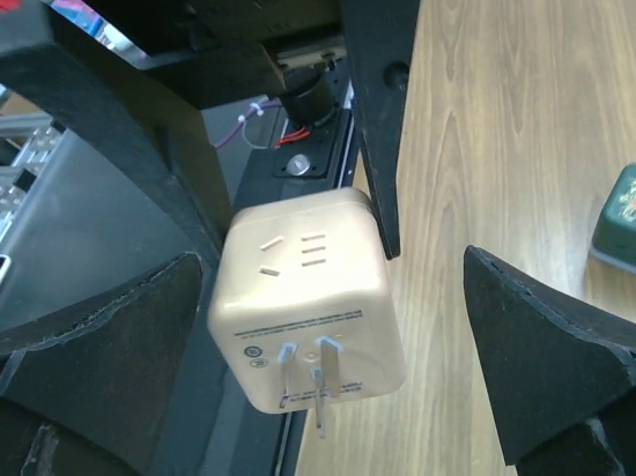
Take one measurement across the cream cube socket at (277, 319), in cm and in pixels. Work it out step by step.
Real span ≈ 5.8 cm
Opposite edges: (211, 333), (390, 297)
Span in the image = √((390 − 211)² + (333 − 297)²) = 183 px
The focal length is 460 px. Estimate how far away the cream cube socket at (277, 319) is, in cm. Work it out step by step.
Distance = focal length × real span ÷ span in the image = 460 × 5.8 ÷ 183 = 14.6 cm
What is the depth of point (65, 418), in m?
0.079
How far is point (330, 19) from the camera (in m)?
0.148
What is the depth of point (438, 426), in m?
0.364
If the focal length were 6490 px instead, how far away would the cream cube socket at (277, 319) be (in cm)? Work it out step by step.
Distance = focal length × real span ÷ span in the image = 6490 × 5.8 ÷ 183 = 205.7 cm
